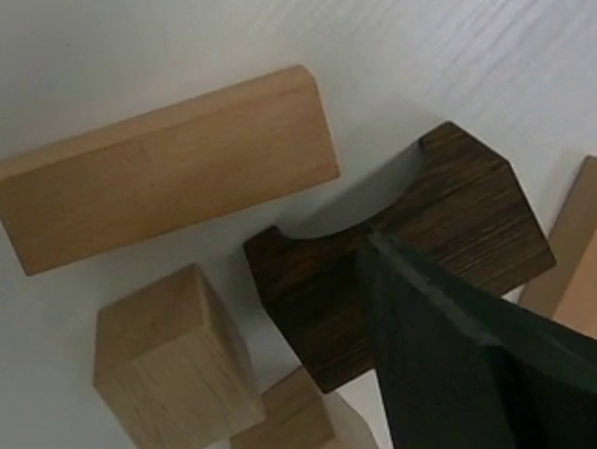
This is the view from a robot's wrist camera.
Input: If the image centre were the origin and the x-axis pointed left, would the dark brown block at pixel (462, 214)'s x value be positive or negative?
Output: negative
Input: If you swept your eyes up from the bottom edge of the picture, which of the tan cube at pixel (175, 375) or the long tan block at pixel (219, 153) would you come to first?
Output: the tan cube
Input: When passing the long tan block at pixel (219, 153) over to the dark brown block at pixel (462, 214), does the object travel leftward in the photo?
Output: no
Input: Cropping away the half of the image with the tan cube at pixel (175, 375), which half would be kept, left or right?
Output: right
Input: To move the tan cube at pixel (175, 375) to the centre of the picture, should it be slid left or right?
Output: right
